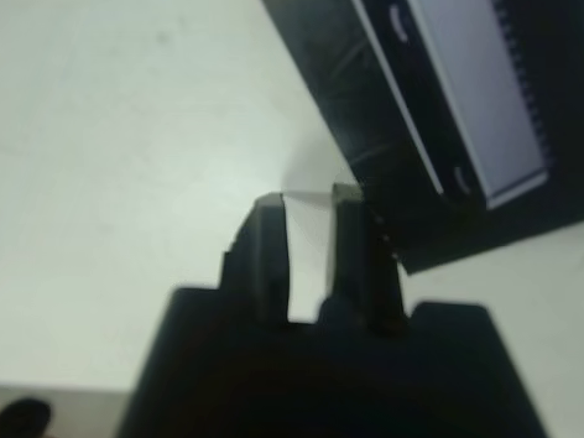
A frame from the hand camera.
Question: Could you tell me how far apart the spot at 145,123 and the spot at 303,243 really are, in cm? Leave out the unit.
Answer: 6.8

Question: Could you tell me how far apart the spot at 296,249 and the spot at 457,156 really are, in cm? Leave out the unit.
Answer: 6.4

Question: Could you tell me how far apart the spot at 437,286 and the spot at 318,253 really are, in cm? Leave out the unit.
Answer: 4.4

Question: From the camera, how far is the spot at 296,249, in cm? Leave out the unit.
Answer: 13.4

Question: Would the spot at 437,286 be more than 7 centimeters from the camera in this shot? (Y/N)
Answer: Y.

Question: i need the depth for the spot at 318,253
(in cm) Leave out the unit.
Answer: 13.3

